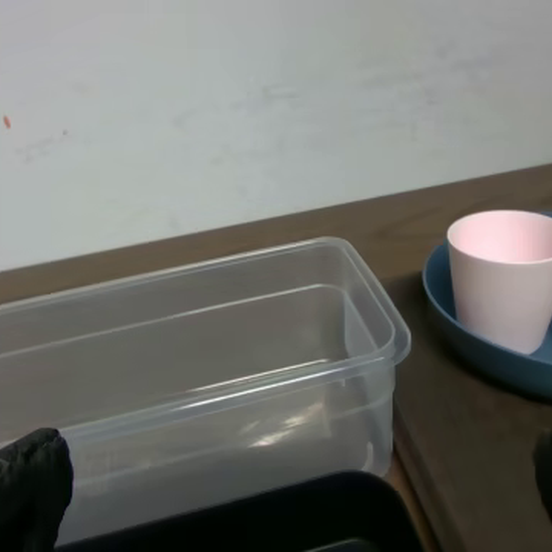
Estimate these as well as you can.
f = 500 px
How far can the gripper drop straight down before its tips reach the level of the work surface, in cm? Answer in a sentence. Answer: The fingertips are 16.5 cm off the work surface.
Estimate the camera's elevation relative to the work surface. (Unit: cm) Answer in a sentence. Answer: The lens's height over the work surface is 24.1 cm.
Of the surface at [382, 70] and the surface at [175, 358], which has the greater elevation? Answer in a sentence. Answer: The one that's higher is the surface at [382, 70].
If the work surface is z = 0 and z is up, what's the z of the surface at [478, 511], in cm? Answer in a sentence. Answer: The surface at [478, 511] is 0.0 cm above the work surface.
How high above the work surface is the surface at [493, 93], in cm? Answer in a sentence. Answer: Relative to the work surface, the height of the surface at [493, 93] is 10.1 cm.
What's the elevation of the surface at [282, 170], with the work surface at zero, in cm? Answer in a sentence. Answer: The surface at [282, 170] is 5.5 cm above the work surface.
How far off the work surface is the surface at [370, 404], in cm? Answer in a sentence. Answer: Relative to the work surface, the height of the surface at [370, 404] is 6.6 cm.
